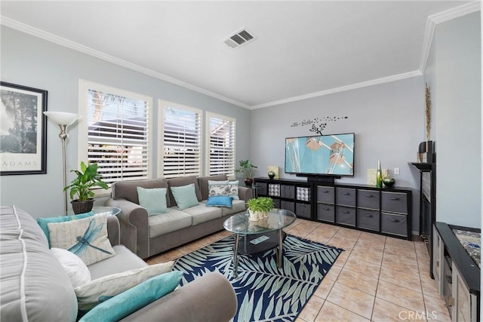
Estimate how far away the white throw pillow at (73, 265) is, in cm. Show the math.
Endpoints: (58, 248), (81, 285)
Actual span: about 26.0 cm
Span in pixels = sqrt((81 - 58)^2 + (285 - 248)^2) = 44 px
Focal length: about 200 px
Depth = focal length * actual span / span in pixels = 200 * 26.0 / 44 = 118.2 cm
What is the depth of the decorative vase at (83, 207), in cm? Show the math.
Endpoints: (70, 203), (94, 200)
Actual span: about 27.4 cm
Span in pixels = sqrt((94 - 70)^2 + (203 - 200)^2) = 24 px
Depth = focal length * actual span / span in pixels = 200 * 27.4 / 24 = 228.3 cm
